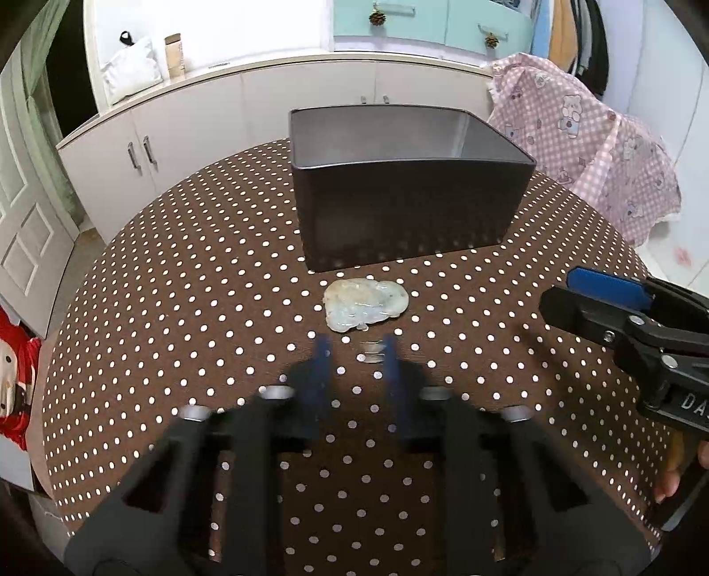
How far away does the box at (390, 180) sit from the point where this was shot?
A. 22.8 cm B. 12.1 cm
B.

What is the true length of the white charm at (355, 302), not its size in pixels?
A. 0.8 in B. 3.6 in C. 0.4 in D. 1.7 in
D.

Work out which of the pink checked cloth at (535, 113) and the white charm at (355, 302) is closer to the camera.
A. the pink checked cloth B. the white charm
B.

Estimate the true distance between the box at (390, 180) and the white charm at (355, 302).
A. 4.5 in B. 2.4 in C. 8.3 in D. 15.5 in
B.

